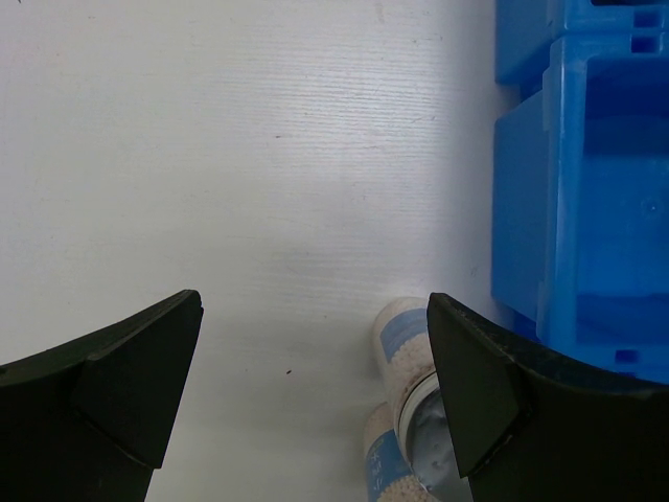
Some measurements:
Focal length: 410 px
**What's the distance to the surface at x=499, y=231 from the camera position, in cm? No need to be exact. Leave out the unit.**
28

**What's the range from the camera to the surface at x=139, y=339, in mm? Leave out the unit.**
104

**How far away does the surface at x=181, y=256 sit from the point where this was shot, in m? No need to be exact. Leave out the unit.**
0.31

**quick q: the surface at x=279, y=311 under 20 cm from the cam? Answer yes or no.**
no

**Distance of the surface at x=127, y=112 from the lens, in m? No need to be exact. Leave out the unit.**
0.30

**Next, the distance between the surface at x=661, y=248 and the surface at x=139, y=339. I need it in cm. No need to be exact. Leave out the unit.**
35

